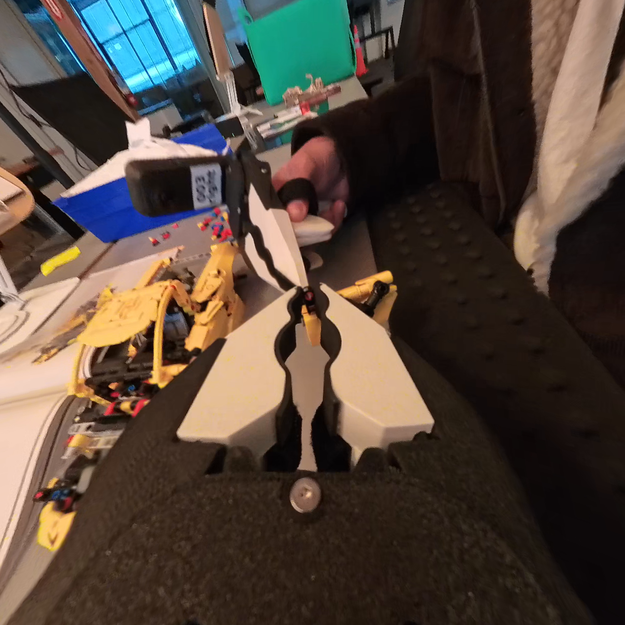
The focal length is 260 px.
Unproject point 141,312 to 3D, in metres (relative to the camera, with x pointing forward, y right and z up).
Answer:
(0.203, -0.133, 0.000)

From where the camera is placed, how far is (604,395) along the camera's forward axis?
0.123 meters

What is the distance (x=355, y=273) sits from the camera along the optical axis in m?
0.261

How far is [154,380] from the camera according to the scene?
17.8 cm

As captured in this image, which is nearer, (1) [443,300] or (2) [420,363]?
(2) [420,363]

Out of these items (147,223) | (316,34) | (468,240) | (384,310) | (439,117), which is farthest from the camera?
(316,34)

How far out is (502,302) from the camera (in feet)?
0.556

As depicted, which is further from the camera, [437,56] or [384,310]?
[437,56]

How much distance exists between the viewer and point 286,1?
15.708ft

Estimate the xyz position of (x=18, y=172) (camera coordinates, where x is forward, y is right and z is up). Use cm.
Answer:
(147.3, -165.0, 78.5)

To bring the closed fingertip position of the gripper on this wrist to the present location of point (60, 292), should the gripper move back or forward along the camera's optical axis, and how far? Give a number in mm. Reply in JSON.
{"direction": "forward", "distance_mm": 291}

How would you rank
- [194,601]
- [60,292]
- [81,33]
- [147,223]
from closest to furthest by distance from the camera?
[194,601], [60,292], [147,223], [81,33]

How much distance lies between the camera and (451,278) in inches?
7.71

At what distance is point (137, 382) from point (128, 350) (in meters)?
0.111

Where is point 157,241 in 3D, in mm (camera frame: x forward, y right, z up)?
(471, -278, 127)

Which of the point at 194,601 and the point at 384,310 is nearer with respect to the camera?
the point at 194,601

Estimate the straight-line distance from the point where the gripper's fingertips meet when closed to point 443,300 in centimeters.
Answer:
9.7

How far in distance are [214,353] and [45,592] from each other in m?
0.057

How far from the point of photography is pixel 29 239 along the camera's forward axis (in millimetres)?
2997

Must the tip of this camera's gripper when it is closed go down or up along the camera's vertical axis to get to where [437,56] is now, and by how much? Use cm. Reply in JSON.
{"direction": "up", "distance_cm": 20.5}

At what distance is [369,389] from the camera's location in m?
0.076

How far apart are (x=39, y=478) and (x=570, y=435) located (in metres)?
0.331

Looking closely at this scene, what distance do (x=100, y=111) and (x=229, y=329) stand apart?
1.613m

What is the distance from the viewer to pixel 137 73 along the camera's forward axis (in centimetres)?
470.7

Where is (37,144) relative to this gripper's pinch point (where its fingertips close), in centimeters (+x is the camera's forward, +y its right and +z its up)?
(43.3, -61.4, 36.0)

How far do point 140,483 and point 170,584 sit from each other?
0.071ft

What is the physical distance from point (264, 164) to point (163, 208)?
0.326 ft
